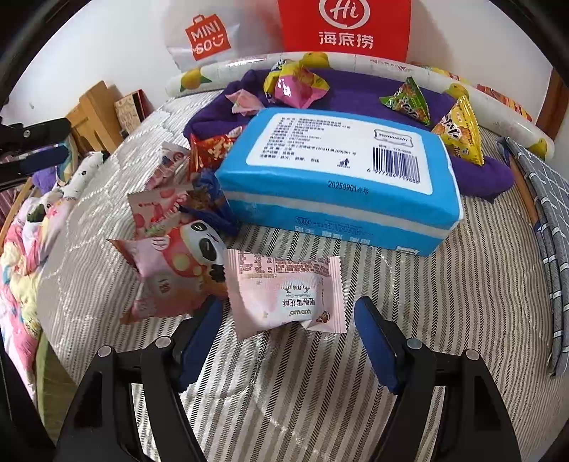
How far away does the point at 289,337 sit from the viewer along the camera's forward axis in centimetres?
12.9

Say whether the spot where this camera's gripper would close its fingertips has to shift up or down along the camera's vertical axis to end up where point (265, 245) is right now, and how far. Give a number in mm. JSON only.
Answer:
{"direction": "up", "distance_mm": 33}

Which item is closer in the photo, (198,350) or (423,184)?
(198,350)

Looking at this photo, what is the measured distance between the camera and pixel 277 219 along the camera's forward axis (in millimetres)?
157

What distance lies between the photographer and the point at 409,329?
0.121 meters

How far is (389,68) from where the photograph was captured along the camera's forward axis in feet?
0.777

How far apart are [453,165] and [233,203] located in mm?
195

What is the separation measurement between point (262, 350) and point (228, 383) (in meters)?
0.033

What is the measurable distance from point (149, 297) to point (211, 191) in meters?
0.103

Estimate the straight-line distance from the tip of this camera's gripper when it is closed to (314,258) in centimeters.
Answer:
3.9

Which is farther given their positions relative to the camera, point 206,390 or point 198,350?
point 206,390

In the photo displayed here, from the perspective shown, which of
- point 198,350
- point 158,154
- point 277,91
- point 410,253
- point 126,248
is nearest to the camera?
point 198,350

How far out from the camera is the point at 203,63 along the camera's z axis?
1.015ft

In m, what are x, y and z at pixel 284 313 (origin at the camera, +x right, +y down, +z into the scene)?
(-0.002, 0.039, 0.114)

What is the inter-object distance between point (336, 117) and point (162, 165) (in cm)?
18.2

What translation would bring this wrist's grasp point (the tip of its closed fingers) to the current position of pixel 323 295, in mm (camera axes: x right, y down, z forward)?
(21, -1, 11)

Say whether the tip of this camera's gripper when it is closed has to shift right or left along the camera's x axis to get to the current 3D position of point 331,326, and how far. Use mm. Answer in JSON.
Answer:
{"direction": "right", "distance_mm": 26}

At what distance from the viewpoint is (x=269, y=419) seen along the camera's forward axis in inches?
4.05

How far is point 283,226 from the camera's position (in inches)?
6.47

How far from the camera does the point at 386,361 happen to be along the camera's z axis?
69mm

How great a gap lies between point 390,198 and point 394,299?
0.227ft

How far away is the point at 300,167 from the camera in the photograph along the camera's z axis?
0.394 ft

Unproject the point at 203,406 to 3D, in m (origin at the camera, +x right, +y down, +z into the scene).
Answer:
(-0.057, 0.111, 0.108)

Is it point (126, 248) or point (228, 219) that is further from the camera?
point (228, 219)

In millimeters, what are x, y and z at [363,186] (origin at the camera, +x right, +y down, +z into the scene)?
(40, -30, 111)

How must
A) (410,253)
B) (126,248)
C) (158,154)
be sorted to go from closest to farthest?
1. (126,248)
2. (410,253)
3. (158,154)

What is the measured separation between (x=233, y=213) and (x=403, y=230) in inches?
4.82
